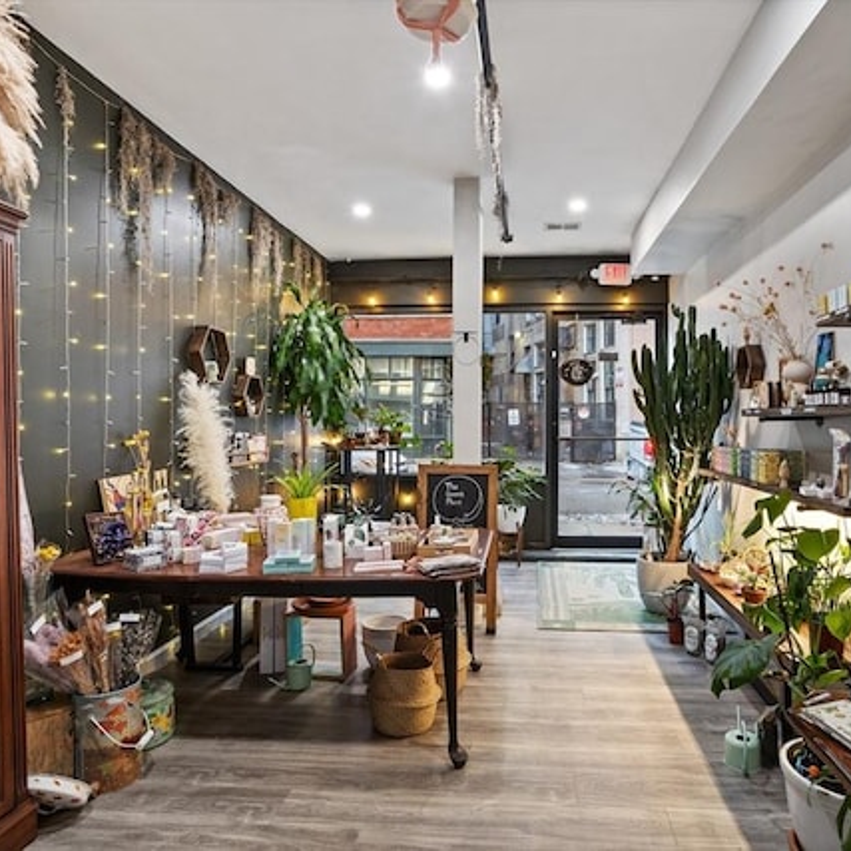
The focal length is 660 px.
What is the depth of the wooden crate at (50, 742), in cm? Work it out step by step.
Edge pixels: (50, 701), (51, 774)
True size ~ 26.0 cm
Apparent size = sqrt((51 - 50)**2 + (774 - 701)**2) = 73 px
Distance from the camera = focal length * true size / apparent size = 660 * 26.0 / 73 = 235.1 cm
